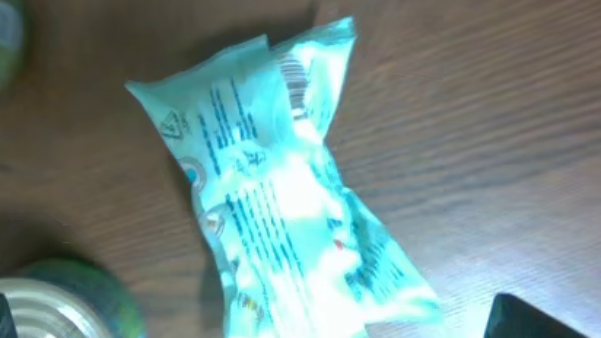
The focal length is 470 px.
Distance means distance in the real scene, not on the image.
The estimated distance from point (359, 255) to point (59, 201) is 12.5 cm.
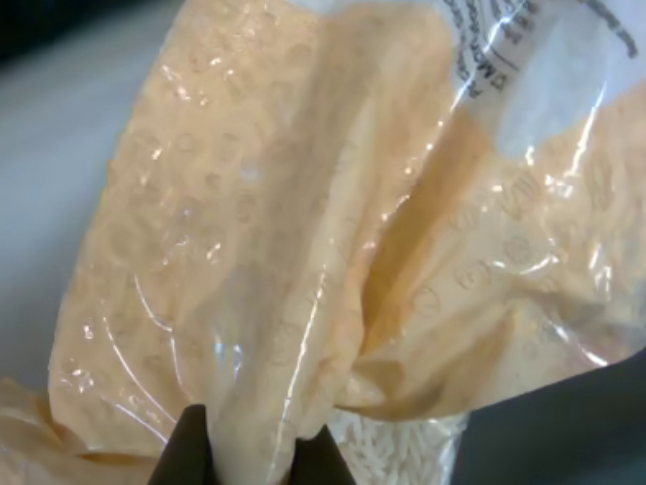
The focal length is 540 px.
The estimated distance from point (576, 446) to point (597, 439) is 1.7 cm.
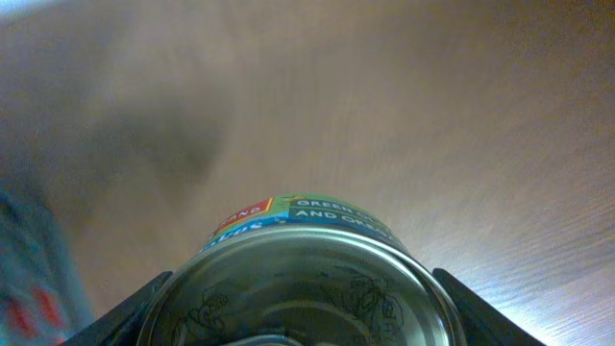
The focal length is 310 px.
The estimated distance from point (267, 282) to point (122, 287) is 23.7 cm.
